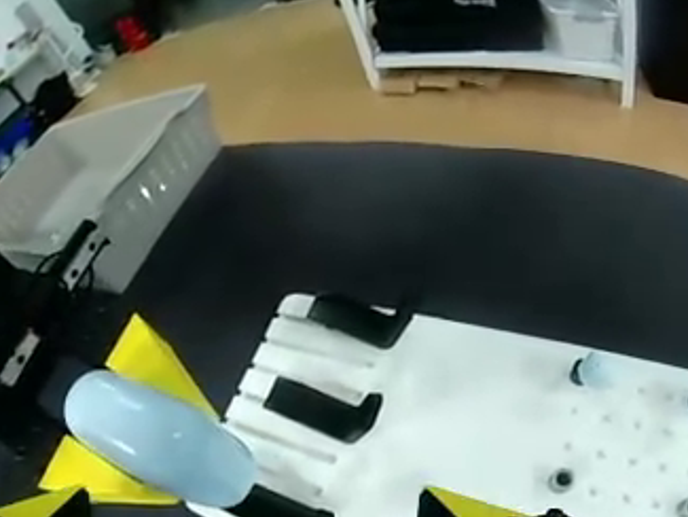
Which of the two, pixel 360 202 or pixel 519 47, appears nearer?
pixel 360 202

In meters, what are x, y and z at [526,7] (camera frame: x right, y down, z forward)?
(0.784, -1.065, 1.549)

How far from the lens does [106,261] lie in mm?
357

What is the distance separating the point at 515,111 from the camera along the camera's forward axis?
1644 mm

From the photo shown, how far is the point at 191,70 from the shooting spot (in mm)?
2953

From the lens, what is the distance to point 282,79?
2339mm

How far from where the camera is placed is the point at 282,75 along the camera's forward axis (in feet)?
7.795

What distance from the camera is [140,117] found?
50.7 cm

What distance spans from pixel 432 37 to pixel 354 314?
1.852 meters

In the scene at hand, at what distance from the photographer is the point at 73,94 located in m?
3.626

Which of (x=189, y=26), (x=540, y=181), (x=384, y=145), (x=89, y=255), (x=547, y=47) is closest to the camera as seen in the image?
(x=89, y=255)

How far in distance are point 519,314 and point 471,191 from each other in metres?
0.117

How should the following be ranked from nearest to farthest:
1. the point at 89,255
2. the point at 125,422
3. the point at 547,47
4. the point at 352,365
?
1. the point at 125,422
2. the point at 89,255
3. the point at 352,365
4. the point at 547,47

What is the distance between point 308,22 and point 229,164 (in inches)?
115.80

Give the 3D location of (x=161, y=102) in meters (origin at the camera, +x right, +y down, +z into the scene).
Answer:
(-0.206, -0.194, 0.483)

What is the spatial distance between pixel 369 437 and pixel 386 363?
46mm

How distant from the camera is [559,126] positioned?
153.2 cm

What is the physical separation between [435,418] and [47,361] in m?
0.194

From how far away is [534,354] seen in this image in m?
0.236

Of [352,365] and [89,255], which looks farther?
[352,365]

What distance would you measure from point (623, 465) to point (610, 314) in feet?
0.310

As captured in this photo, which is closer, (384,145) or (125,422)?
(125,422)

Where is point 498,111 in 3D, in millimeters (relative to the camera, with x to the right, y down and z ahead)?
(628, -604, 1667)
